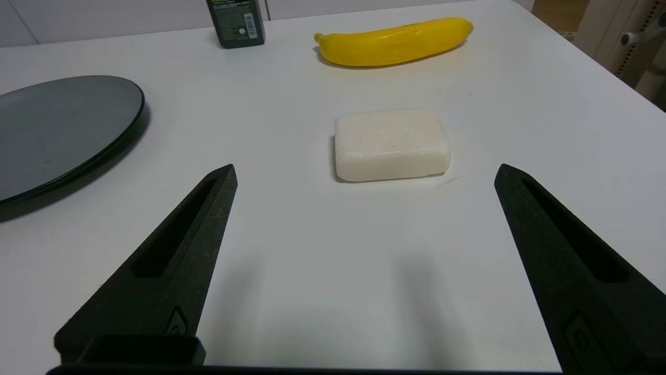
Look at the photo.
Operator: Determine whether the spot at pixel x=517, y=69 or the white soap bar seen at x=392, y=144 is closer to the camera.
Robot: the white soap bar seen at x=392, y=144
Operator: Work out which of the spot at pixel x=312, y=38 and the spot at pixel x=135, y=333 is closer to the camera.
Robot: the spot at pixel x=135, y=333
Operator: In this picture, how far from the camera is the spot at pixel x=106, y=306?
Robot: 7.6 centimetres
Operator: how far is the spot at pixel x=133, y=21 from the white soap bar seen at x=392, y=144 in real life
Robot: 56.7 centimetres
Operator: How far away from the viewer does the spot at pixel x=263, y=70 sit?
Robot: 45.2 centimetres
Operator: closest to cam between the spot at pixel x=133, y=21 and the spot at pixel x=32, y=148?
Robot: the spot at pixel x=32, y=148
